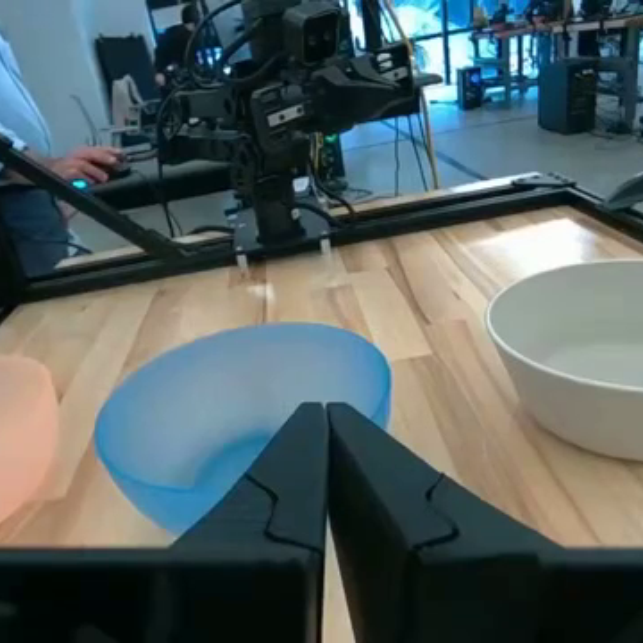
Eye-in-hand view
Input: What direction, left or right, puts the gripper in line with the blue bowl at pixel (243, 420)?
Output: Left.
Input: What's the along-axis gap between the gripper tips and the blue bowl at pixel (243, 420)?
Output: 9.3 in.
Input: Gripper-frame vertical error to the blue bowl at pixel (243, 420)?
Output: Down by 5.3 in.
